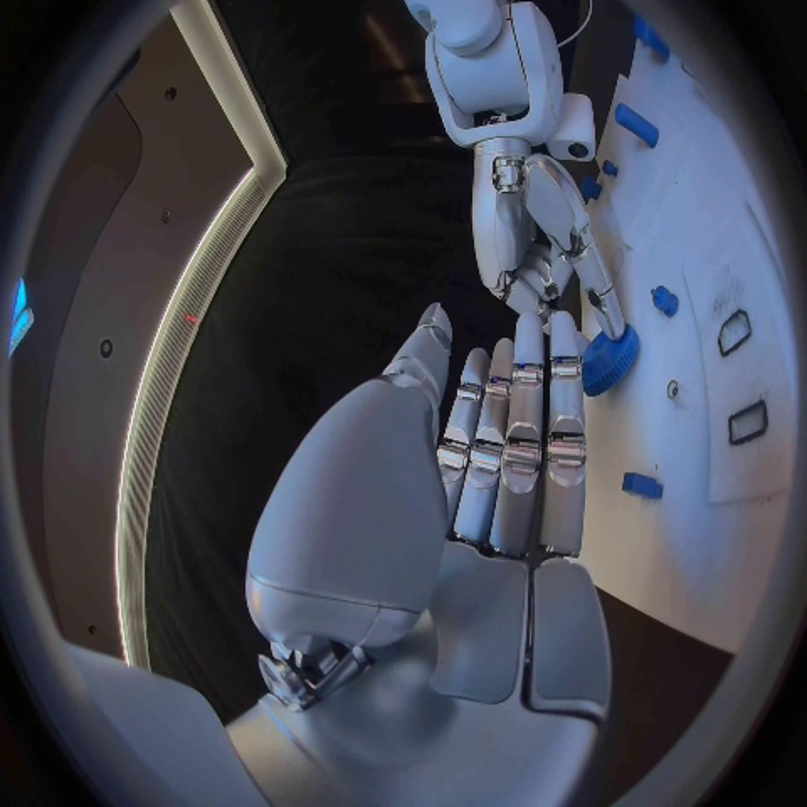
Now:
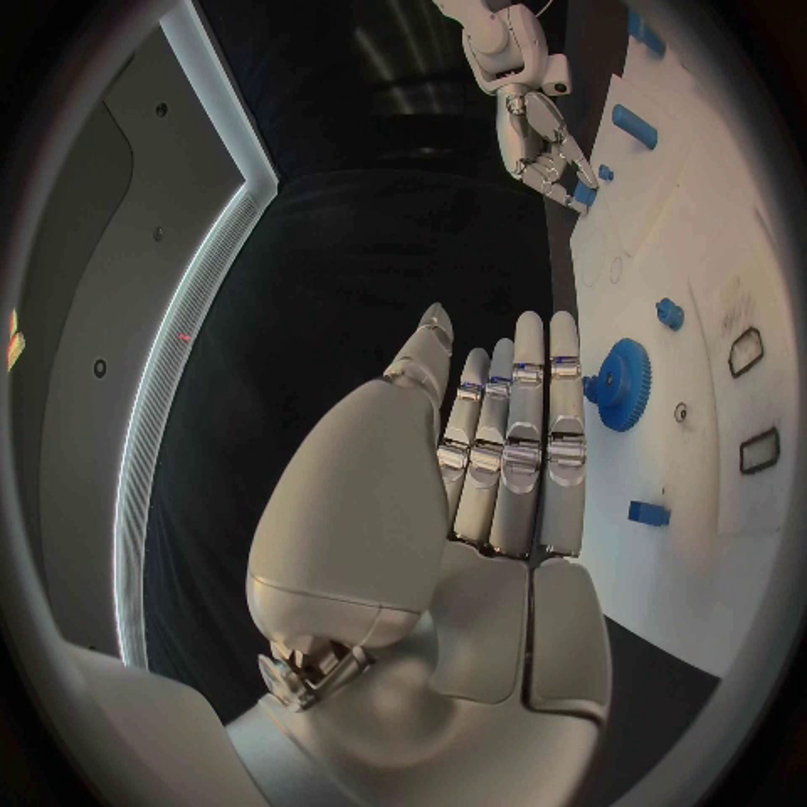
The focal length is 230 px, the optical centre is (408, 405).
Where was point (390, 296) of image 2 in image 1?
[397, 282]
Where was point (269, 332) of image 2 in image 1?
[276, 314]
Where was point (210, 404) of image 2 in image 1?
[216, 384]
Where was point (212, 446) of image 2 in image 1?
[217, 426]
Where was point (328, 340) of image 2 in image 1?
[334, 323]
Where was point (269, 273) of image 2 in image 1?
[277, 256]
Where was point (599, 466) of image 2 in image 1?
[597, 448]
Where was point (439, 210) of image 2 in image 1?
[447, 200]
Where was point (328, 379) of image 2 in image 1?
[334, 361]
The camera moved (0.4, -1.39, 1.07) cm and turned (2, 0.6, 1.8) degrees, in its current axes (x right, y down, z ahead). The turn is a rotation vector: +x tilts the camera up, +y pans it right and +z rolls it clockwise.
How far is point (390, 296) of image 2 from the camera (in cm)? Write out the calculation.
Match in image 1: (397, 282)
Lens distortion: too large to triangulate
Estimated depth ≈ 71.8 cm
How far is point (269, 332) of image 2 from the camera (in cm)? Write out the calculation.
Match in image 1: (276, 314)
Lens distortion: too large to triangulate
Estimated depth ≈ 75.7 cm
